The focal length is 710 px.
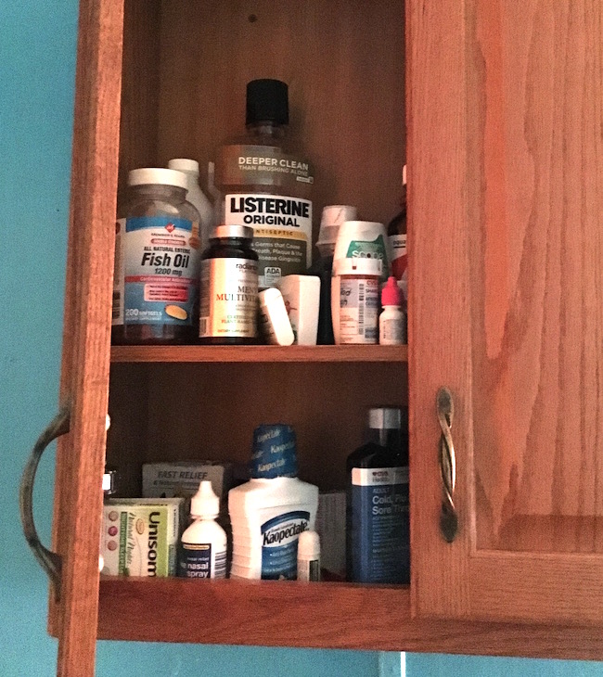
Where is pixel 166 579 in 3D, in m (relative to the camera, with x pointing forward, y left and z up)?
(0.66, 0.12, -0.22)

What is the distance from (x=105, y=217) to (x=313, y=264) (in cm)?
30

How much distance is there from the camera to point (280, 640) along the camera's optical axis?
0.62 meters

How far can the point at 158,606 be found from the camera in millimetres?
641

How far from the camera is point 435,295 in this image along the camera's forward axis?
0.60 meters

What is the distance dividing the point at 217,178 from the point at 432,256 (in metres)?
0.32

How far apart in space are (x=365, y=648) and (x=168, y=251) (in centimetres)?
41

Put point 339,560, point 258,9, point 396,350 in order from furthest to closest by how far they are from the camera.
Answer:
1. point 258,9
2. point 339,560
3. point 396,350

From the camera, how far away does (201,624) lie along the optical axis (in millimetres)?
633

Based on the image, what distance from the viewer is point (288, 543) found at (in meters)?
0.69

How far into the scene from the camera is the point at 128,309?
70cm

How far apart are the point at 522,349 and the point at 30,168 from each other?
0.65 m

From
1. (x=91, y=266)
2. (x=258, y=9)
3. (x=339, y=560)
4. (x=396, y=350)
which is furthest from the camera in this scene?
(x=258, y=9)

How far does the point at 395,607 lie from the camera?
2.00 feet

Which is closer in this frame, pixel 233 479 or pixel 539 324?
pixel 539 324

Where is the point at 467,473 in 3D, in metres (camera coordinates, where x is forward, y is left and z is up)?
(0.59, -0.14, -0.11)

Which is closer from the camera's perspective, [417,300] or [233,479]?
[417,300]

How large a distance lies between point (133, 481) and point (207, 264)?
0.89 ft

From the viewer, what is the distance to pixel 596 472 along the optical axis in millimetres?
577

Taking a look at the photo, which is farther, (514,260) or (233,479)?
(233,479)

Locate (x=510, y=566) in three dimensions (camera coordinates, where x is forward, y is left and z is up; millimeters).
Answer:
(575, -169, -184)

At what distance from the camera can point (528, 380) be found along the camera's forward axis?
59 centimetres

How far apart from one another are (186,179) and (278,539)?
1.28 feet
